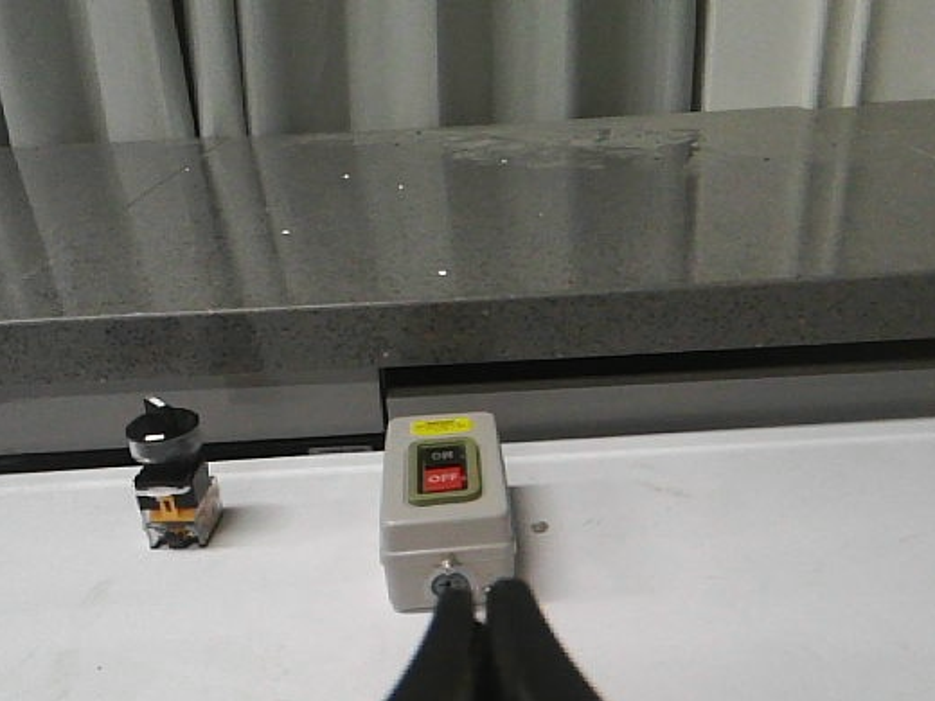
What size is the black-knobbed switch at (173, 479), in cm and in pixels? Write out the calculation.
Real span ~ 7.7 cm
Endpoints: (159, 398), (186, 547)
Span in pixels = sqrt((186 - 159)**2 + (547 - 398)**2) = 151 px
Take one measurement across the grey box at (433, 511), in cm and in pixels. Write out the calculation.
Real span ~ 5.7 cm
Endpoints: (380, 518), (510, 502)
Span in pixels = sqrt((510 - 380)**2 + (518 - 502)**2) = 131 px
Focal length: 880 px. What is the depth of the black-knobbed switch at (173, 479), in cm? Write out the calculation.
Distance = focal length * real span / span in pixels = 880 * 7.7 / 151 = 44.9 cm
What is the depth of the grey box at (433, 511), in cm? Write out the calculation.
Distance = focal length * real span / span in pixels = 880 * 5.7 / 131 = 38.3 cm
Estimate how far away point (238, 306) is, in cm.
49.2
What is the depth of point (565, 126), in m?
0.994
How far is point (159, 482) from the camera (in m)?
0.429
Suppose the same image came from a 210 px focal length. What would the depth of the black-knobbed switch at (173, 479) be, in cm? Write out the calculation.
Distance = focal length * real span / span in pixels = 210 * 7.7 / 151 = 10.7 cm
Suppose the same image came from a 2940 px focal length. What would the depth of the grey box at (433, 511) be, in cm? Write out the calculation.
Distance = focal length * real span / span in pixels = 2940 * 5.7 / 131 = 127.9 cm
